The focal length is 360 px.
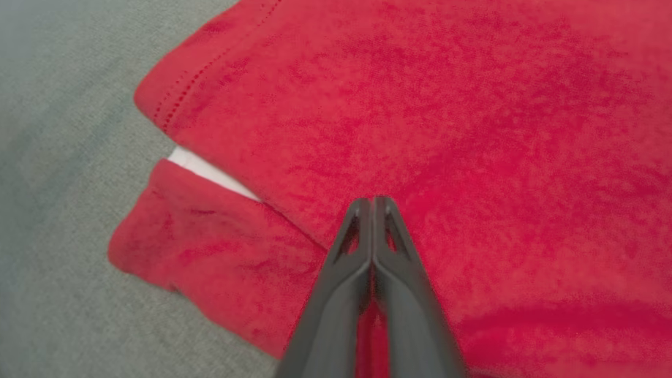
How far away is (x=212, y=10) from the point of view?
0.238m

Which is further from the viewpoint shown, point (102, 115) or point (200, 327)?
point (102, 115)

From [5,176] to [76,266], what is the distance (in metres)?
0.095

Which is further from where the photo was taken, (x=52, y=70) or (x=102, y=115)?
(x=52, y=70)

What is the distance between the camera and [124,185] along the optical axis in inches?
6.65

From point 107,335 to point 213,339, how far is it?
44mm

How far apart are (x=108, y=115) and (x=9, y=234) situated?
0.074m

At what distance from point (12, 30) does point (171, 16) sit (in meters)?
0.185

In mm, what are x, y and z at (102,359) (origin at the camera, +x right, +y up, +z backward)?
(-82, -60, -131)

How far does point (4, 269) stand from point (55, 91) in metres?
0.120

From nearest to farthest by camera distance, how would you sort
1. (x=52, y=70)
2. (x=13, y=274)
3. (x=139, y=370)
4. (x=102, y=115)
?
(x=139, y=370)
(x=13, y=274)
(x=102, y=115)
(x=52, y=70)

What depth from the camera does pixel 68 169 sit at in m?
0.188

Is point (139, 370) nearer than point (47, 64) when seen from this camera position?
Yes

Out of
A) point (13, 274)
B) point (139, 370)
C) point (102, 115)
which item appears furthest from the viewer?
point (102, 115)

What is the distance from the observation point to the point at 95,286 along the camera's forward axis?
0.481 ft

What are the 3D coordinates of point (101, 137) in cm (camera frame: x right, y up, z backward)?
(-12.2, 2.7, -19.3)

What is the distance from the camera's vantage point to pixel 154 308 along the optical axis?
134 millimetres

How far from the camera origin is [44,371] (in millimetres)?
137

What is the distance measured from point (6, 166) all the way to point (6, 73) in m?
0.111

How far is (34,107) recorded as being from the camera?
0.230 metres

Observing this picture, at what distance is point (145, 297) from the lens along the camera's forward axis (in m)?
0.137

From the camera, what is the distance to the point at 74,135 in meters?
0.201

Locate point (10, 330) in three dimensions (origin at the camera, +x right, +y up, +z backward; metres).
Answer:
(-0.133, -0.058, -0.151)
